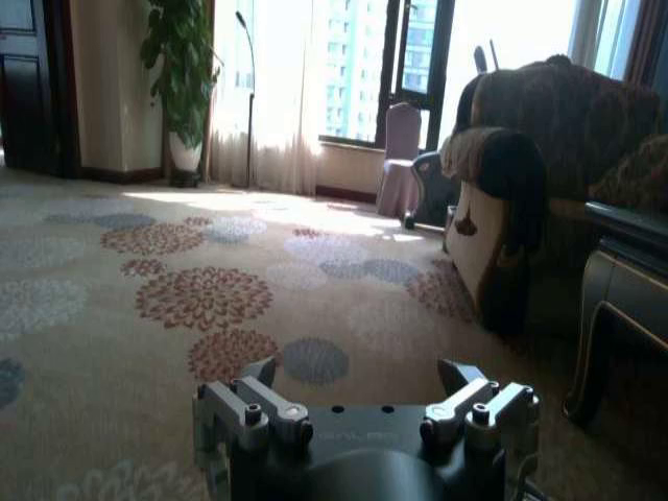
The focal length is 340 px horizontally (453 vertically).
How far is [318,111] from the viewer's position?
3.972 meters

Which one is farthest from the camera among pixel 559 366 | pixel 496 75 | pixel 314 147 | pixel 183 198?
pixel 314 147

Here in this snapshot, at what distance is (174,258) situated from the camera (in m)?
1.838

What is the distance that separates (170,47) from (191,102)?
1.310 ft

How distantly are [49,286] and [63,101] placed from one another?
2478 millimetres

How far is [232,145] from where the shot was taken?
410.6 cm

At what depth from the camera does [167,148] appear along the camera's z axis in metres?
3.868

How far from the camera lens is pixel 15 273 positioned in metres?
1.462

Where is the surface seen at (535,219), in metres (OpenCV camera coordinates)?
(0.832, -0.117, 1.420)

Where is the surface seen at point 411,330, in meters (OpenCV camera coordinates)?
(0.319, 0.238, 1.465)

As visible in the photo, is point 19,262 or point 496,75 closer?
point 19,262

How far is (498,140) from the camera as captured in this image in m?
1.399

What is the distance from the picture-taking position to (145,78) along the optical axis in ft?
11.447

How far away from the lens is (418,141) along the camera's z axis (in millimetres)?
3895

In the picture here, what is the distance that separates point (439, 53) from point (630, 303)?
3512mm

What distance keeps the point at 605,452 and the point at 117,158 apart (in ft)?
12.831

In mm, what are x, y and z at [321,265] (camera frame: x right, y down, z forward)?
(-94, 39, 2011)

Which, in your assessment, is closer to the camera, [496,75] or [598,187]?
[598,187]

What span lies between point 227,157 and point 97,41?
1.465 metres

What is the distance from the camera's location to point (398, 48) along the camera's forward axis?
153.48 inches

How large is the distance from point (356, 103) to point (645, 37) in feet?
9.286

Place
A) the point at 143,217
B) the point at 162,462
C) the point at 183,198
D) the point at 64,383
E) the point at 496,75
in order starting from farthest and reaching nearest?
1. the point at 183,198
2. the point at 143,217
3. the point at 496,75
4. the point at 64,383
5. the point at 162,462
